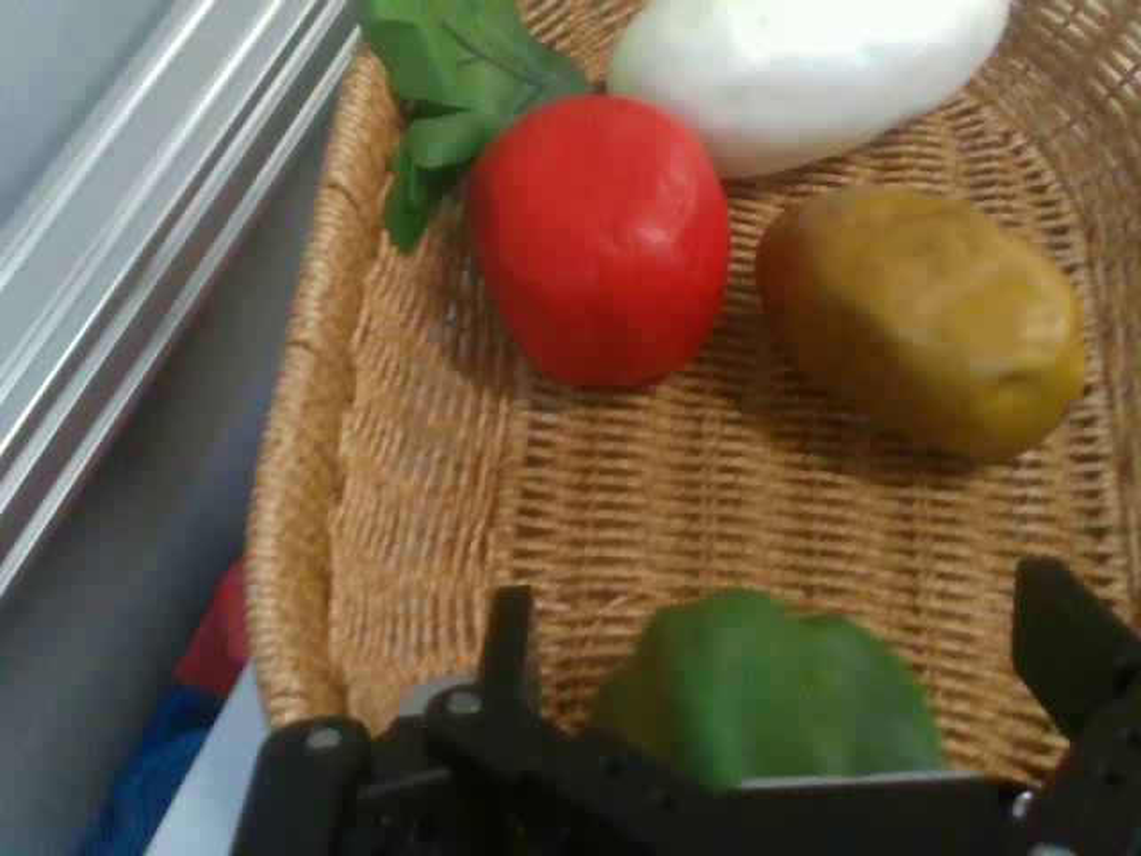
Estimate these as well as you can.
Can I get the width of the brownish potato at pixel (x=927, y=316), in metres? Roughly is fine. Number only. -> 0.06
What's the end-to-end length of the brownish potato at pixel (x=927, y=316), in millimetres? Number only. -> 88
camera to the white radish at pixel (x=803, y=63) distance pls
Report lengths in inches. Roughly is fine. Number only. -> 12
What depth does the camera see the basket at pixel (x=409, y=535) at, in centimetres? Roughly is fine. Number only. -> 29
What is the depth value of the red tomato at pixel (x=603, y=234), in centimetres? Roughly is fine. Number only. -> 27
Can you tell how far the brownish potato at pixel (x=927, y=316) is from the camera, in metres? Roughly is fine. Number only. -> 0.26
